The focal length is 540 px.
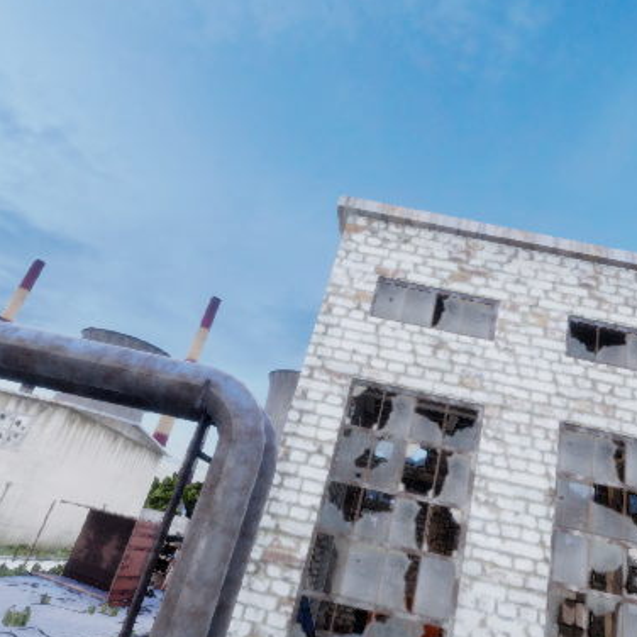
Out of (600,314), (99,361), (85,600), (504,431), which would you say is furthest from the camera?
(85,600)

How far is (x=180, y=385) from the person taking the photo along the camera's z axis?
290 inches

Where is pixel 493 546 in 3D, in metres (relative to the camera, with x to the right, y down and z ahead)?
(3.40, 4.34, 10.14)

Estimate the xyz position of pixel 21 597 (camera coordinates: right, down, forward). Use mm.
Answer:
(-10074, 9689, 21392)

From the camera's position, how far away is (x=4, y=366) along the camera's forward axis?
802 centimetres

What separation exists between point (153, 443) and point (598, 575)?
34249 millimetres

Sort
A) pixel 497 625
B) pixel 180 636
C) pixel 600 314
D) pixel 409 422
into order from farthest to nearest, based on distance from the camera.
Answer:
pixel 409 422
pixel 600 314
pixel 497 625
pixel 180 636

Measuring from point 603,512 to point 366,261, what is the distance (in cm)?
2231

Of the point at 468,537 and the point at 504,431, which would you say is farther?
the point at 504,431

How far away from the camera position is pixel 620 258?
1194cm

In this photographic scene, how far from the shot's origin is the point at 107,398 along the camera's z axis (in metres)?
8.66

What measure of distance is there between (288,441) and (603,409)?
6.68 meters

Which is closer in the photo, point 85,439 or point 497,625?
point 497,625

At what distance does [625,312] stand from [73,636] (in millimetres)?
17497

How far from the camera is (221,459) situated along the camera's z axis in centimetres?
693

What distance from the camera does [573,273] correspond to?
481 inches

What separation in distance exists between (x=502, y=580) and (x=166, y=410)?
22.2ft

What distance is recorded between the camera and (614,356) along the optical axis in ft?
57.4

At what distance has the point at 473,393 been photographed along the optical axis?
11.3 metres

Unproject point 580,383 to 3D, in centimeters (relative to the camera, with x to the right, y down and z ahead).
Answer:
(575, 144, 1115)

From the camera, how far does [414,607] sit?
22.3 m

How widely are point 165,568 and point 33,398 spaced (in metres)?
12.8

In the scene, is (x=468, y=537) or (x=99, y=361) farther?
(x=468, y=537)
